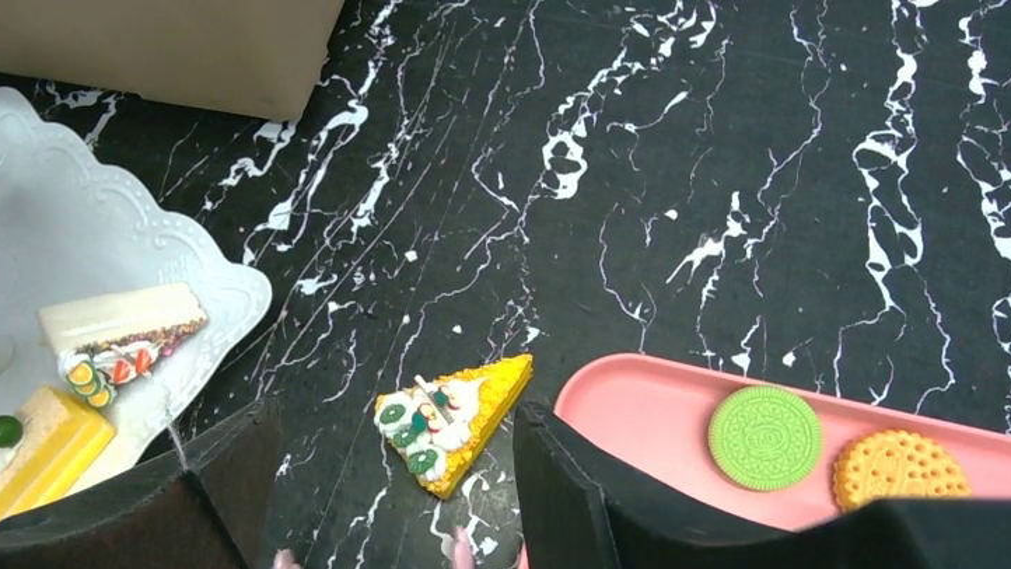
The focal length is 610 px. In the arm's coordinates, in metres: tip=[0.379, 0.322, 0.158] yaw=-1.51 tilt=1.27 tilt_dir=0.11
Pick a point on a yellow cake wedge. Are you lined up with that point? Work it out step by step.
Yellow cake wedge: pixel (437, 419)
Where the gripper would land if lowered straight down: (443, 485)
Error right in the picture ≈ -0.001 m
Error up in the picture ≈ 0.026 m
Picture right, in the arm's axes = (cos(yaw), sin(yaw)) = (cos(-1.51), sin(-1.51)) = (0.061, -0.998)
Picture up, in the arm's axes = (-sin(yaw), cos(yaw)) = (0.998, 0.061)
Move = error right × picture right + error up × picture up = -0.001 × (0.061, -0.998) + 0.026 × (0.998, 0.061) = (0.026, 0.003) m
Goal = tip + move = (0.379, 0.322) + (0.026, 0.003) = (0.405, 0.325) m
Length of the move = √(0.026² + 0.003²) = 0.026 m
Lined up (within 0.02 m)? 0.026 ≥ 0.02, so no
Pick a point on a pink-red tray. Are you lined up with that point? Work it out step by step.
Pink-red tray: pixel (639, 400)
Where the gripper would land if lowered straight down: (443, 485)
Error right in the picture ≈ 0.088 m
Error up in the picture ≈ 0.040 m
Picture right, in the arm's axes = (cos(yaw), sin(yaw)) = (cos(-1.51), sin(-1.51)) = (0.061, -0.998)
Picture up, in the arm's axes = (-sin(yaw), cos(yaw)) = (0.998, 0.061)
Move = error right × picture right + error up × picture up = 0.088 × (0.061, -0.998) + 0.040 × (0.998, 0.061) = (0.045, -0.085) m
Goal = tip + move = (0.379, 0.322) + (0.045, -0.085) = (0.424, 0.237) m
Length of the move = √(0.045² + (-0.085)²) = 0.096 m
Lined up (within 0.02 m)? 0.096 ≥ 0.02, so no
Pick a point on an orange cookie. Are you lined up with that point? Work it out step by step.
Orange cookie: pixel (895, 465)
Where the gripper would land if lowered straight down: (443, 485)
Error right in the picture ≈ 0.184 m
Error up in the picture ≈ 0.005 m
Picture right, in the arm's axes = (cos(yaw), sin(yaw)) = (cos(-1.51), sin(-1.51)) = (0.061, -0.998)
Picture up, in the arm's axes = (-sin(yaw), cos(yaw)) = (0.998, 0.061)
Move = error right × picture right + error up × picture up = 0.184 × (0.061, -0.998) + 0.005 × (0.998, 0.061) = (0.016, -0.183) m
Goal = tip + move = (0.379, 0.322) + (0.016, -0.183) = (0.395, 0.139) m
Length of the move = √(0.016² + (-0.183)²) = 0.184 m
Lined up (within 0.02 m)? 0.184 ≥ 0.02, so no
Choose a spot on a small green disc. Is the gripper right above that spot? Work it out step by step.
Small green disc: pixel (762, 433)
Where the gripper would land if lowered straight down: (443, 485)
Error right in the picture ≈ 0.134 m
Error up in the picture ≈ 0.020 m
Picture right, in the arm's axes = (cos(yaw), sin(yaw)) = (cos(-1.51), sin(-1.51)) = (0.061, -0.998)
Picture up, in the arm's axes = (-sin(yaw), cos(yaw)) = (0.998, 0.061)
Move = error right × picture right + error up × picture up = 0.134 × (0.061, -0.998) + 0.020 × (0.998, 0.061) = (0.028, -0.133) m
Goal = tip + move = (0.379, 0.322) + (0.028, -0.133) = (0.407, 0.189) m
Length of the move = √(0.028² + (-0.133)²) = 0.136 m
Lined up (within 0.02 m)? 0.136 ≥ 0.02, so no
